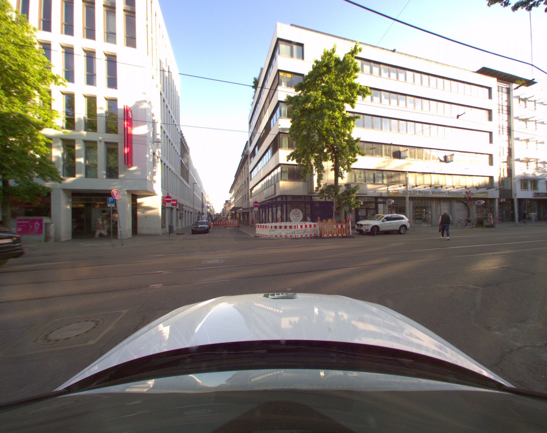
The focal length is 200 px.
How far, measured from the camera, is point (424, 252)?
8.25 m

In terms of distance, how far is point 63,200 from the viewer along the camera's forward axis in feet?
49.6

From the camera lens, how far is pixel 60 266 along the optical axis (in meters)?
7.15

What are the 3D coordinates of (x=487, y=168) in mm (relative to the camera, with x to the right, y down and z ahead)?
(28855, -6366, 28121)

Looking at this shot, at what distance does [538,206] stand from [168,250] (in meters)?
54.3

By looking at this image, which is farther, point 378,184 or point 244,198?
point 244,198

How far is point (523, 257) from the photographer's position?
274 inches

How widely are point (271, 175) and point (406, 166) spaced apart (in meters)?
15.9

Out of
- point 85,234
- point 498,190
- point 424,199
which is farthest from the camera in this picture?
point 498,190

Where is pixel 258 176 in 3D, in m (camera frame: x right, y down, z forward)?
(-2.81, -5.65, 30.12)

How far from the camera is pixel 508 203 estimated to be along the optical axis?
31725 mm

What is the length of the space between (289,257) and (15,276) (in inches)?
325

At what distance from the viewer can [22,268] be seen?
258 inches

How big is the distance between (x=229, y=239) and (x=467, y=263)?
1307cm

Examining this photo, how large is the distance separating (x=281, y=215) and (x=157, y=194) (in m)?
12.0

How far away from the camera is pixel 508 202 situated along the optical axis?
31.8 metres

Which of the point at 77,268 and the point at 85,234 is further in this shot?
the point at 85,234

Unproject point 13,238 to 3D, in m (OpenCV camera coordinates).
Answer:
(-8.34, 0.71, 6.47)

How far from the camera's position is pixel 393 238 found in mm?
13654

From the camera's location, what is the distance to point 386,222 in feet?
56.8

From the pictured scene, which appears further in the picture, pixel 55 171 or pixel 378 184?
pixel 378 184

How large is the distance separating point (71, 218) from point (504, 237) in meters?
30.2

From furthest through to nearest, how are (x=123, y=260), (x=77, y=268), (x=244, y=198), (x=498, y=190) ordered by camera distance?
1. (x=244, y=198)
2. (x=498, y=190)
3. (x=123, y=260)
4. (x=77, y=268)
